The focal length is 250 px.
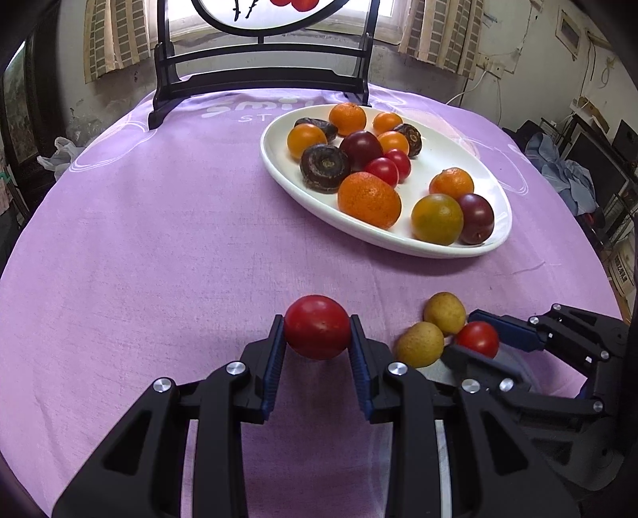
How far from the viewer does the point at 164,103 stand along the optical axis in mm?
292

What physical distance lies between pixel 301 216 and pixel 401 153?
115mm

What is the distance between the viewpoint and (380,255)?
0.171 m

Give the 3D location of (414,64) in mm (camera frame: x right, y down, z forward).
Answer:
(415, -832, 717)

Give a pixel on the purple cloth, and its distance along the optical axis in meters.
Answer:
(160, 238), 0.157 meters

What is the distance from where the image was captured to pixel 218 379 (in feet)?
0.232

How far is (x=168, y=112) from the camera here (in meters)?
0.310

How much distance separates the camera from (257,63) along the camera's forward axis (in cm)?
71.7

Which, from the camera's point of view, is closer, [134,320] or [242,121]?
[134,320]

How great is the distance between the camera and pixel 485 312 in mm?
137

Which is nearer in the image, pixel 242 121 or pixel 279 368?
pixel 279 368

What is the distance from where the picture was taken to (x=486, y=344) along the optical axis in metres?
0.114

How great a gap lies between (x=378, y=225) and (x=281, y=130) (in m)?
0.150

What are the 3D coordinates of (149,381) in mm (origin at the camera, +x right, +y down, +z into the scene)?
(-93, 66, 102)

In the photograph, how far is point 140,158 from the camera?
0.707 feet

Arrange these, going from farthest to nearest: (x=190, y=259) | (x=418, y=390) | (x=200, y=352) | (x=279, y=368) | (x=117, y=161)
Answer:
(x=117, y=161) → (x=190, y=259) → (x=200, y=352) → (x=279, y=368) → (x=418, y=390)

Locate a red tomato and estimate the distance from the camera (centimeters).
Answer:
[317,326], 10.3 centimeters

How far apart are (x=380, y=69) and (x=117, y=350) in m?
1.143

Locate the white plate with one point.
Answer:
[287, 175]

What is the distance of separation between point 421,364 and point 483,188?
22.0 cm
